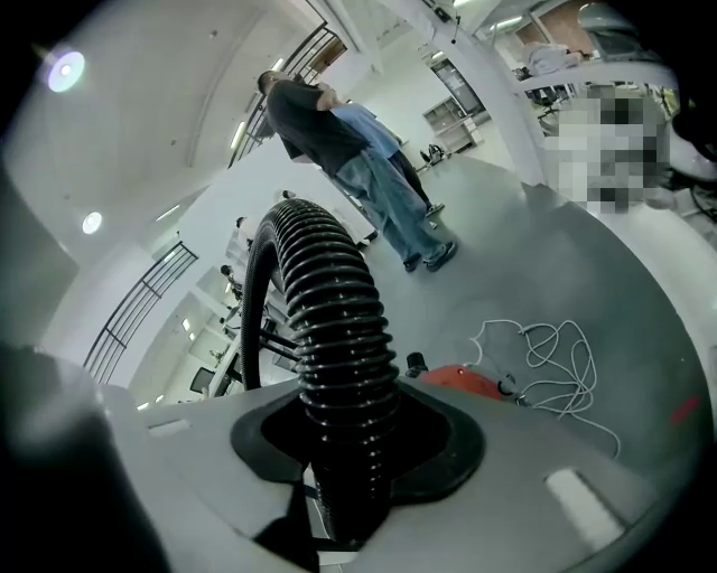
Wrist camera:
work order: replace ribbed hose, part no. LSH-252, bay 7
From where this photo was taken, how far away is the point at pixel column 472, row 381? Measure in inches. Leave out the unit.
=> 11.2
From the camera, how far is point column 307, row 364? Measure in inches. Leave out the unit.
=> 2.6
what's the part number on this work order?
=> LSH-252
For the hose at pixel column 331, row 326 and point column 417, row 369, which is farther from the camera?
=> point column 417, row 369
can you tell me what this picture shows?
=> a fisheye view of a bright room with a black ribbed hose up close, people standing behind it, and a white cord and a red object further back.
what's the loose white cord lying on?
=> the floor
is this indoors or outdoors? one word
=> indoors
